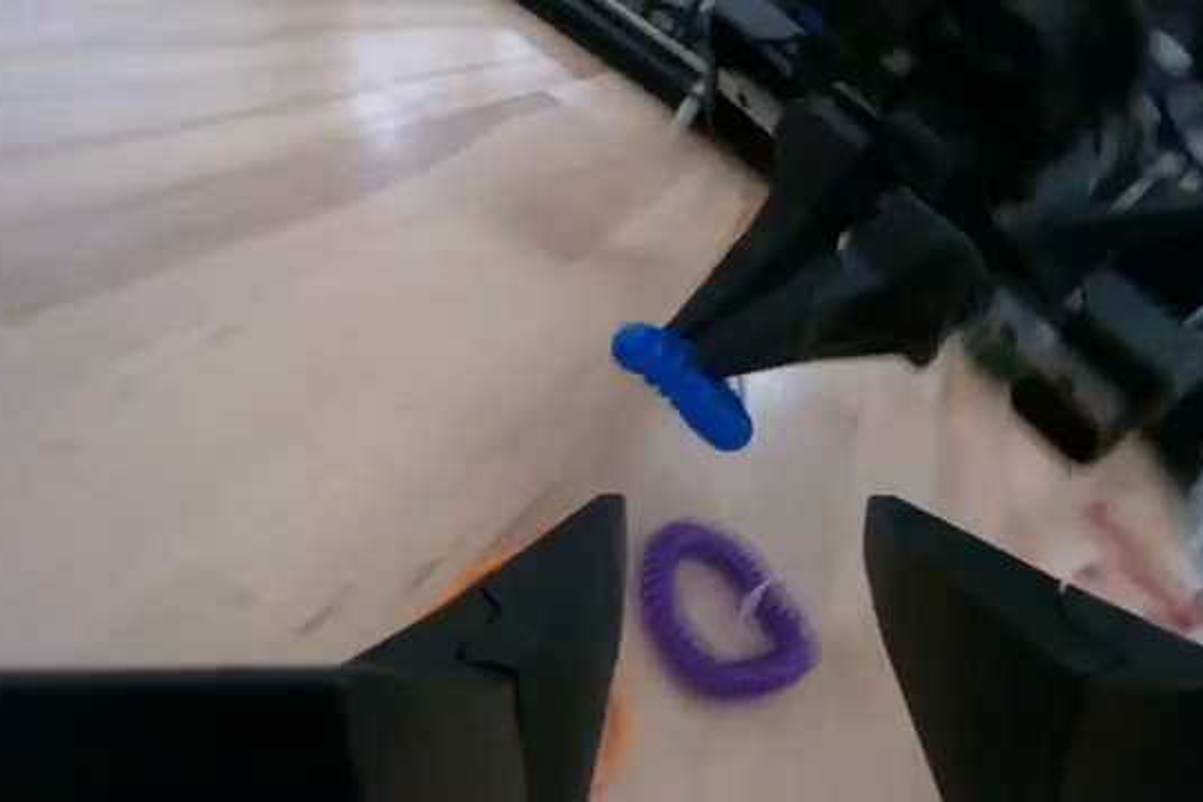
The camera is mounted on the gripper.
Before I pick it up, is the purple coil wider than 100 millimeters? No
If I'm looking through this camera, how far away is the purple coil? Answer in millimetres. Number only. 182
